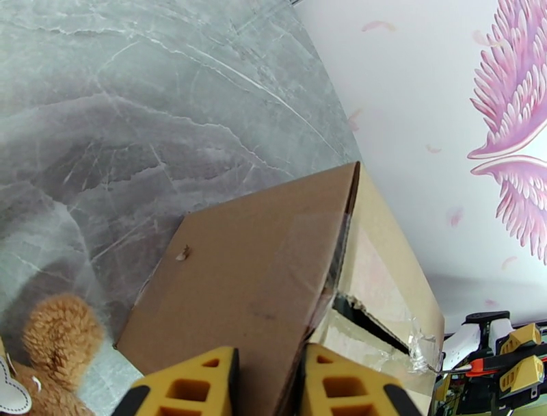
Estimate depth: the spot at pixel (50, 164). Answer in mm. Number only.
161

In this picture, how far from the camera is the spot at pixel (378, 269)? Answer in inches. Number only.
5.1

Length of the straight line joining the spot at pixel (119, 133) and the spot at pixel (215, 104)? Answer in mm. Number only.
120

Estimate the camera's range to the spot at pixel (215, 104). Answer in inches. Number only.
11.6

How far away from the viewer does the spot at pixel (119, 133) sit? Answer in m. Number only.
0.209

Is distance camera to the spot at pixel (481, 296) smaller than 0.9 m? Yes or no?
Yes.

